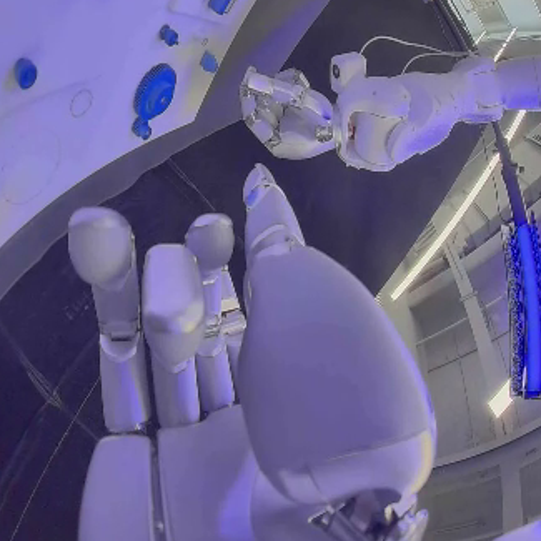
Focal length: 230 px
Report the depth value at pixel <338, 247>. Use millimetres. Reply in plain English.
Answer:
Judging by eye, pixel <338, 247> is 1229 mm from the camera.
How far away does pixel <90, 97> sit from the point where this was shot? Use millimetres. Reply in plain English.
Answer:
In this image, the depth of pixel <90, 97> is roughly 138 mm.
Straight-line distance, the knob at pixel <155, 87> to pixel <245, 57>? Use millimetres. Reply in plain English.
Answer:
The vector from the knob at pixel <155, 87> to pixel <245, 57> has a length of 256 mm.
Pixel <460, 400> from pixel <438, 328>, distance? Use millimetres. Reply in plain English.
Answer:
The distance of pixel <460, 400> from pixel <438, 328> is about 756 mm.
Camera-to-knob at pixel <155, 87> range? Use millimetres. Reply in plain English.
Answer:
Relative to the camera, the knob at pixel <155, 87> sits at a depth of 198 mm.
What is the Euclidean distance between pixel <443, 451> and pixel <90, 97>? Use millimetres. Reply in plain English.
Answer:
Taking depth into account, pixel <443, 451> and pixel <90, 97> are 3049 mm apart.
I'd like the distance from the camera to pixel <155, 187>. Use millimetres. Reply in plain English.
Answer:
The distance between the lens and pixel <155, 187> is 762 mm.
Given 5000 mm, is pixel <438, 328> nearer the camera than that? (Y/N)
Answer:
Y.
